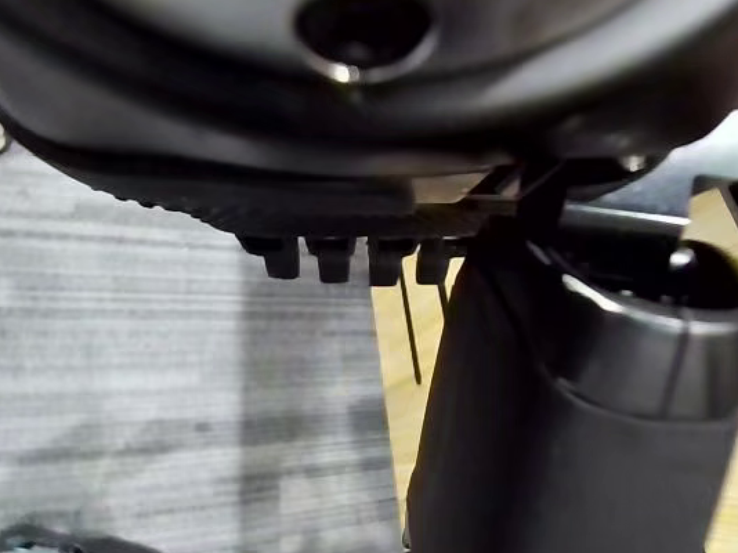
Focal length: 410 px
How far back is the surface at [248, 423] relative to the surface at [496, 195], as seen by the camera (cm)? 51.2 centimetres
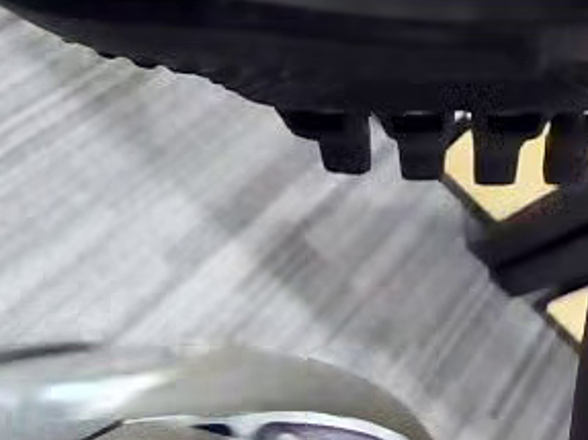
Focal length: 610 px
How far back is the surface at [66, 125] relative to the surface at [476, 76], as seen by the camera (cm)? 65.5 centimetres
